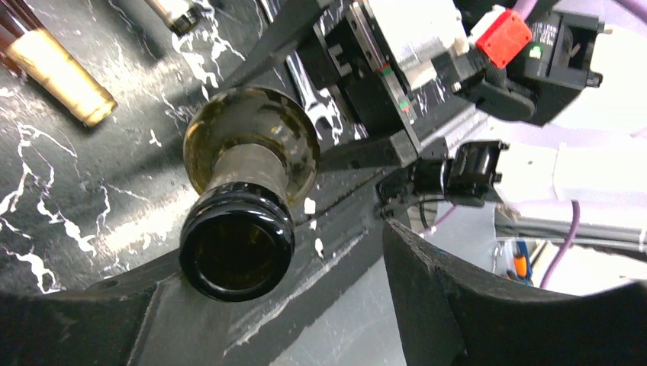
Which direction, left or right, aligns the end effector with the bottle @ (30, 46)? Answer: left
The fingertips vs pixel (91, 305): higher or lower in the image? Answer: higher
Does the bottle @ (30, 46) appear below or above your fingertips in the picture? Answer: above
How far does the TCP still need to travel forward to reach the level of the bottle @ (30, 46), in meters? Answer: 0.122 meters
